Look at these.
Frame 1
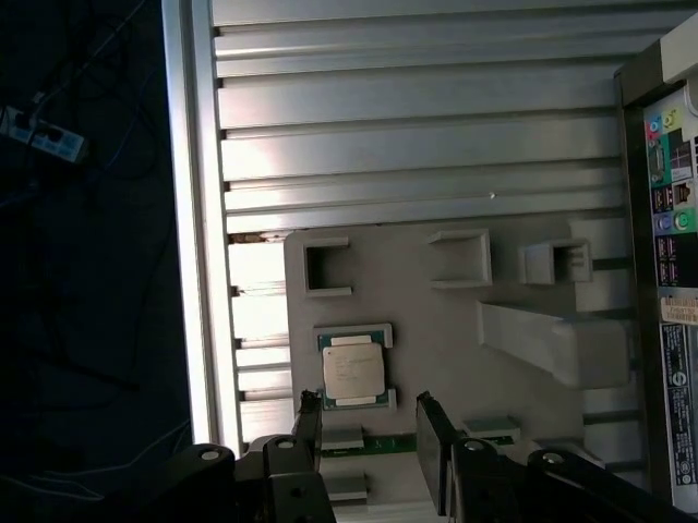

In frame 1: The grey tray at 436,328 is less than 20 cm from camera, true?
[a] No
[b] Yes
a
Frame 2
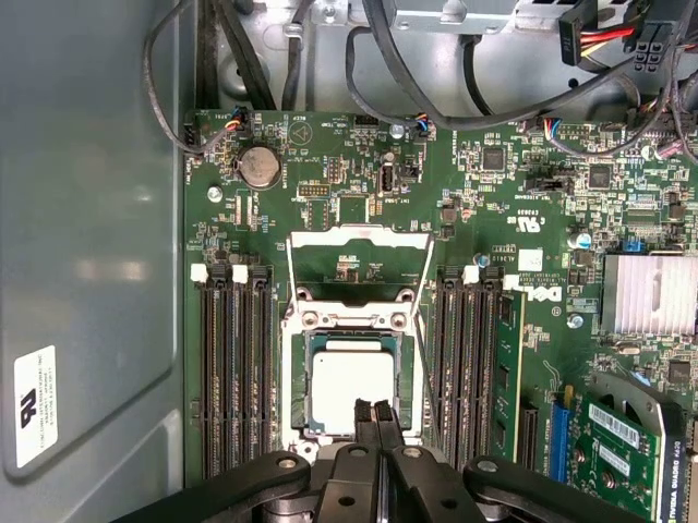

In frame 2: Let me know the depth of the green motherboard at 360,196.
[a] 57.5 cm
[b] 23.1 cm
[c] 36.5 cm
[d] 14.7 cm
b
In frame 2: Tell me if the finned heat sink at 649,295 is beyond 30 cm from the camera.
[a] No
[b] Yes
a
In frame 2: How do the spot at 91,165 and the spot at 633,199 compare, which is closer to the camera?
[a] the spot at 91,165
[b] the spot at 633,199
a
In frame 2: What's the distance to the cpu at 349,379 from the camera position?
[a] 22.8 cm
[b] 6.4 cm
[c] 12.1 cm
a
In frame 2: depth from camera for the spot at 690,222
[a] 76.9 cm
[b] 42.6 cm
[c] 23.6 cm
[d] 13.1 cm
c
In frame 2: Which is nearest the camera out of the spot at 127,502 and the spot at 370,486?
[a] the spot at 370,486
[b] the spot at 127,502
a
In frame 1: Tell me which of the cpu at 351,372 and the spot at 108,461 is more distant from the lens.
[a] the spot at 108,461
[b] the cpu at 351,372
a
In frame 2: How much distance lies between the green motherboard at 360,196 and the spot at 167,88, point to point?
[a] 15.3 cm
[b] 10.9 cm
b
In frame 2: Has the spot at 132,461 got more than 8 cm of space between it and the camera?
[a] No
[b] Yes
b
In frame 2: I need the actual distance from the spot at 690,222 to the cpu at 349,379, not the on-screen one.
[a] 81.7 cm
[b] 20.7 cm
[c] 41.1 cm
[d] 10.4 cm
b
